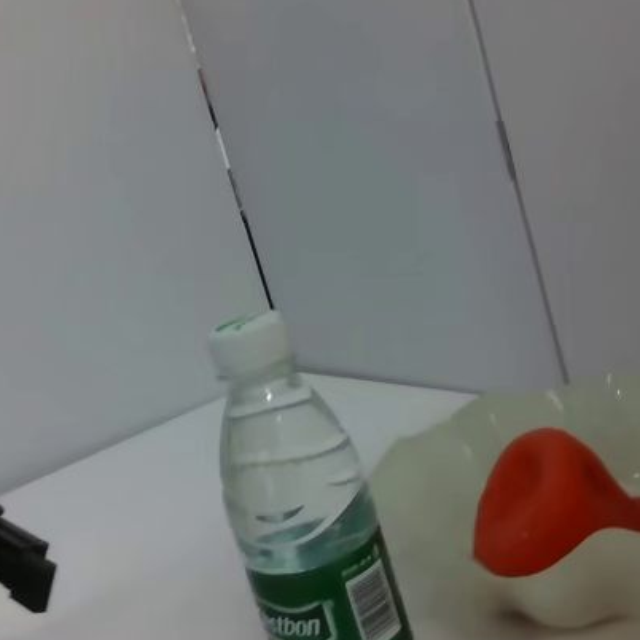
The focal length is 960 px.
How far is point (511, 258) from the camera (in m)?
0.687
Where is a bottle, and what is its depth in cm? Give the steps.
Position in the image: (309, 529)
Opposite edges: (230, 529), (368, 488)
Span in pixels = √((368 - 230)² + (529 - 488)²) = 144 px
True span ≈ 5.9 cm
Depth = focal length × true span / span in pixels = 960 × 5.9 / 144 = 39.3 cm
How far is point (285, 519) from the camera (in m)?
0.376
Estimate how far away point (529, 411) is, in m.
0.568
